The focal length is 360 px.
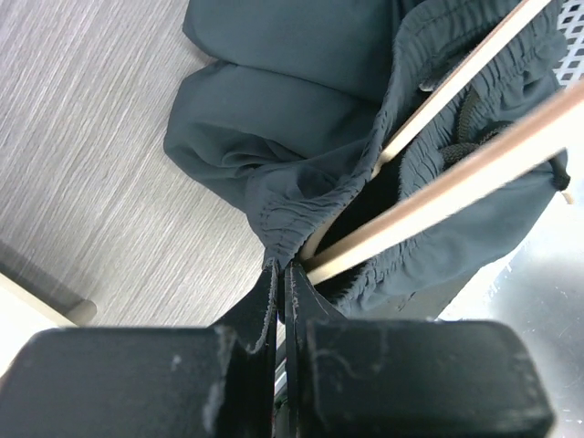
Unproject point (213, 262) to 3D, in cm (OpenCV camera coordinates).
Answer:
(-8.2, 4.3, 37.3)

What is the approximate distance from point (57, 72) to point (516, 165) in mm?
372

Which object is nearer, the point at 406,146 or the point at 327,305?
the point at 327,305

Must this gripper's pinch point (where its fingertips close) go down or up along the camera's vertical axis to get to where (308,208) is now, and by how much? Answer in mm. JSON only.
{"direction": "up", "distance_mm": 23}

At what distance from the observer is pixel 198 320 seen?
0.387m

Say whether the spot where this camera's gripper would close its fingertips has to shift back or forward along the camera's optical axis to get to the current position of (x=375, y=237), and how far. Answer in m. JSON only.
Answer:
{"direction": "back", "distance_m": 0.021}

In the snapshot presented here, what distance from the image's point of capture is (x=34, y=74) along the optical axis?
31.8cm

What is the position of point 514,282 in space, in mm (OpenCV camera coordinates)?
(253, 70, 405)

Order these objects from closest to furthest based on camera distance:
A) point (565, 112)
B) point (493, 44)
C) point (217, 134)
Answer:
point (565, 112), point (493, 44), point (217, 134)

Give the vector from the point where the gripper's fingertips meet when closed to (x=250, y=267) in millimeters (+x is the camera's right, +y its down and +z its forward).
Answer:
(-41, 31, 229)

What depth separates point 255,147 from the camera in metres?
0.266

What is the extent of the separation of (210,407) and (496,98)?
0.242 meters

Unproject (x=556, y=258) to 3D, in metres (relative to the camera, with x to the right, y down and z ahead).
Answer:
(0.300, 0.043, 0.403)

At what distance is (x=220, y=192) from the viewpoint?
0.334m

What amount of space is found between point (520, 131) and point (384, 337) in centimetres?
9.0

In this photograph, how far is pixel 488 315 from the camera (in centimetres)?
41.2

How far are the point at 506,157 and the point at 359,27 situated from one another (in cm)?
16.0

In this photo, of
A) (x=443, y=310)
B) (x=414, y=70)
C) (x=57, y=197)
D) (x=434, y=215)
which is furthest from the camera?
(x=443, y=310)

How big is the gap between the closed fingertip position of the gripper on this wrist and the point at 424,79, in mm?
123

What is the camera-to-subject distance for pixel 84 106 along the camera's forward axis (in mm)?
327

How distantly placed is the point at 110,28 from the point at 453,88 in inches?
11.87

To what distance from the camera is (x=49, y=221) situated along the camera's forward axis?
0.349 m

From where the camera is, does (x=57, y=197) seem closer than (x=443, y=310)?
Yes

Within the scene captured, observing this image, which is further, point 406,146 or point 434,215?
point 406,146

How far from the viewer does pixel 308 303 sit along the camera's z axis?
9.6 cm

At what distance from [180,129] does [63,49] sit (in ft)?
0.486

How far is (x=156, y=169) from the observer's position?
34.6 cm
